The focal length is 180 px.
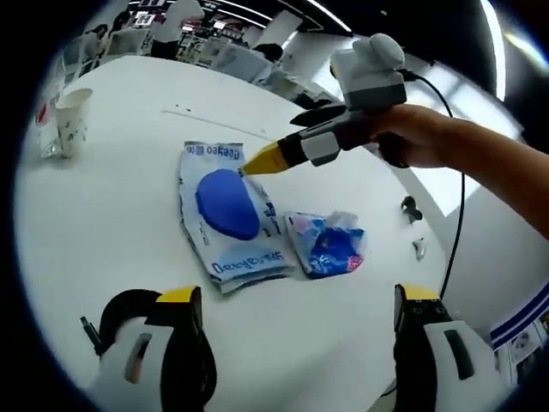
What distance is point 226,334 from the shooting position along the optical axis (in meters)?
0.129

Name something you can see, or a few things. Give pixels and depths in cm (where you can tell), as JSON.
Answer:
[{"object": "black cable coil", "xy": [120, 313]}, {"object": "paper cup", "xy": [75, 119]}, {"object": "smaller crumpled blue tissue pack", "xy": [330, 245], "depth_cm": 27.5}]

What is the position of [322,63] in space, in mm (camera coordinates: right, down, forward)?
(718, -3566, 3248)

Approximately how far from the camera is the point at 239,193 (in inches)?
9.37

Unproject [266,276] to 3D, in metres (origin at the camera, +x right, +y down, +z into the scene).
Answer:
(-0.030, 0.073, 0.195)

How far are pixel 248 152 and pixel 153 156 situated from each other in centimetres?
17.9

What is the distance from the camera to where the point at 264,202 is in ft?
0.859

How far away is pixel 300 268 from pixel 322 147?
153 millimetres

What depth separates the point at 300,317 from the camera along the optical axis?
0.184 metres

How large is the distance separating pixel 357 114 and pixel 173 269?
0.748 ft

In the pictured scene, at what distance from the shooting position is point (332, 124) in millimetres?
156

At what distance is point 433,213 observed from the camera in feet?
5.619

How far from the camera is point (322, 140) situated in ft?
0.524

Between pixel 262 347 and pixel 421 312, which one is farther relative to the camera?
pixel 262 347

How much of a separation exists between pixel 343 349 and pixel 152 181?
1.055 ft

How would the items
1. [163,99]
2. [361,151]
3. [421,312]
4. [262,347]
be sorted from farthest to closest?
[361,151] → [163,99] → [262,347] → [421,312]

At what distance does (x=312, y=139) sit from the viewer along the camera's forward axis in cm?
16.1

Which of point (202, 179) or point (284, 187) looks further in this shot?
point (284, 187)
